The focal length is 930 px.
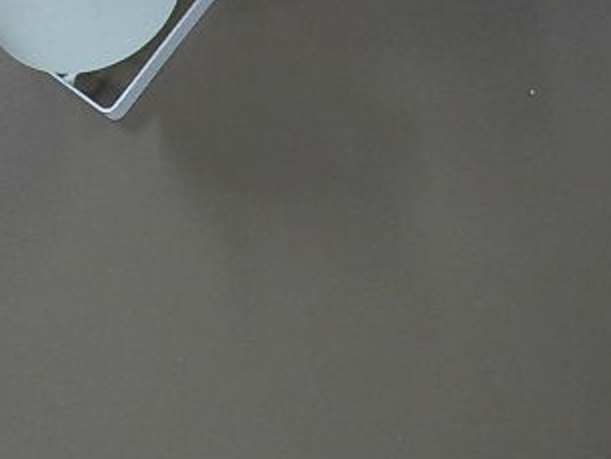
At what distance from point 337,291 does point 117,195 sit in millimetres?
109

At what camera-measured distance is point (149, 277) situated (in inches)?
16.43

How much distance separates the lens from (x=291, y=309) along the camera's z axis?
0.411 metres

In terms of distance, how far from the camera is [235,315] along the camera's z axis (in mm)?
413

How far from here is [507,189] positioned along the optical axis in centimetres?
41.1

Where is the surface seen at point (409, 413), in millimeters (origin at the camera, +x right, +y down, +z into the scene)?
(45, 80, 402)

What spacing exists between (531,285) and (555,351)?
0.030 m

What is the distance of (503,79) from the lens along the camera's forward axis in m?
0.417

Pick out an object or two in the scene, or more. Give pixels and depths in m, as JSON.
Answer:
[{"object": "cup rack", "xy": [119, 105], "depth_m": 0.419}]

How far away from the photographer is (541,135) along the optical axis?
16.26 inches

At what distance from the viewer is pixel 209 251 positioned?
16.41 inches

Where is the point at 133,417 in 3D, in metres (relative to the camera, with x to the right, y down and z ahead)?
(-0.076, 0.083, 0.410)

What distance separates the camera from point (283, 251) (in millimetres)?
415

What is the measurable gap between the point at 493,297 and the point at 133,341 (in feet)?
0.525

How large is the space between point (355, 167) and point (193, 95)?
8.2cm
